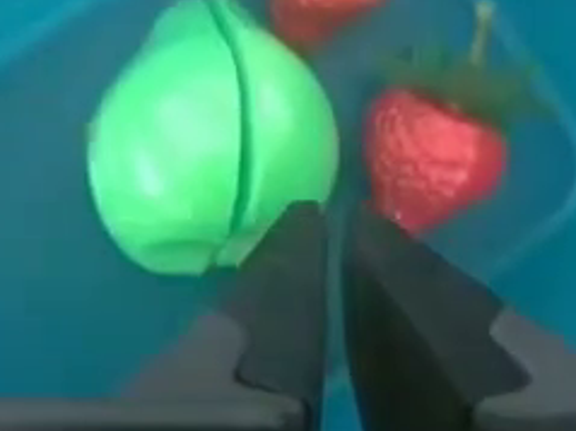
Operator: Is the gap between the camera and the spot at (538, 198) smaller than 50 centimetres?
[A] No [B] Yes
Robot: B
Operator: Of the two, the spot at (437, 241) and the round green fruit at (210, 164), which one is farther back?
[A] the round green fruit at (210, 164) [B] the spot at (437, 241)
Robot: B
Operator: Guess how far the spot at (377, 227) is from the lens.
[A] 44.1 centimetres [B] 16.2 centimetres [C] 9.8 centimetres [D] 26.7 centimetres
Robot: C
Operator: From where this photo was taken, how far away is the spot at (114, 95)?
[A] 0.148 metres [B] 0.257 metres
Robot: A
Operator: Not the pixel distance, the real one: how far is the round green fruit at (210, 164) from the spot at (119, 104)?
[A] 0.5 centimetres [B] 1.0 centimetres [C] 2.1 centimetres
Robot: C
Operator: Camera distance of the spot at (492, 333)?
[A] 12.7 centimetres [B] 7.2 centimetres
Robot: B
